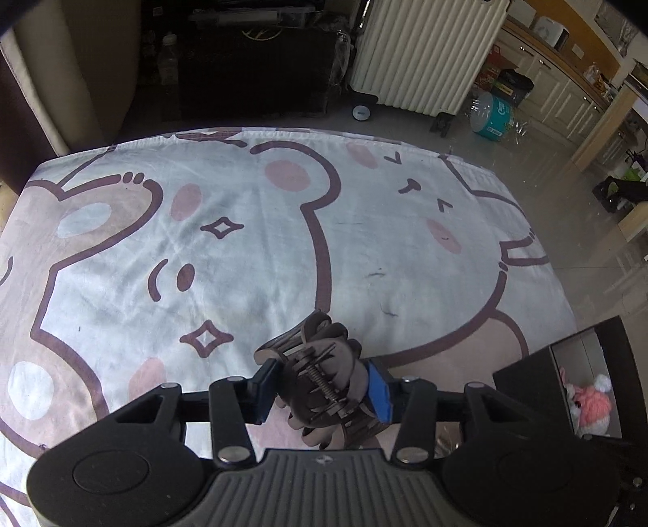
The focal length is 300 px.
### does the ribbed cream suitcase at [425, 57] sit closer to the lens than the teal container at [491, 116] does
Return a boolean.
true

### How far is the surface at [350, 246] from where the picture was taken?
10.3 in

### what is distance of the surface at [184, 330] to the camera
7.7 in

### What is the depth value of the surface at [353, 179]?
12.1 in

